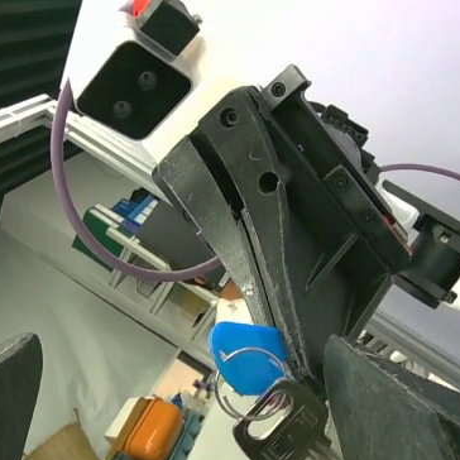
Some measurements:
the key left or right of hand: right
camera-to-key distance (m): 0.13
